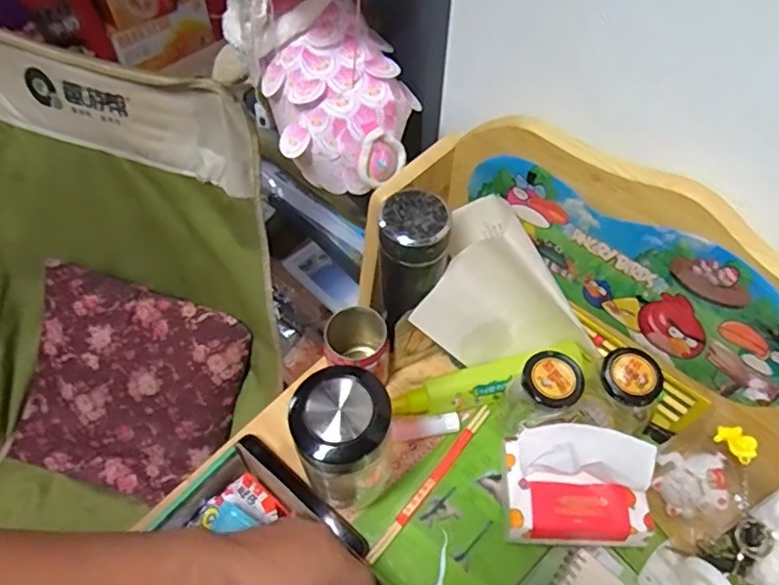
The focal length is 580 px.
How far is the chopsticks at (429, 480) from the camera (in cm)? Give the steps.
Edges: (488, 407), (368, 562)
Real size: about 19.2 cm
Size in the image = sqrt((488 - 368)^2 + (562 - 407)^2) = 196 px
Depth = focal length * real size / size in the image = 580 * 19.2 / 196 = 56.8 cm
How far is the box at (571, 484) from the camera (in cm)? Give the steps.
Edges: (503, 480), (652, 480)
Real size: about 13.5 cm
Size in the image = 652 - 503 = 149 px
Depth = focal length * real size / size in the image = 580 * 13.5 / 149 = 52.6 cm
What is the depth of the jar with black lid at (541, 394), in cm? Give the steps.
Edges: (574, 359), (505, 438)
Real size: about 10.1 cm
Size in the image = sqrt((574 - 505)^2 + (438 - 359)^2) = 105 px
Depth = focal length * real size / size in the image = 580 * 10.1 / 105 = 55.8 cm
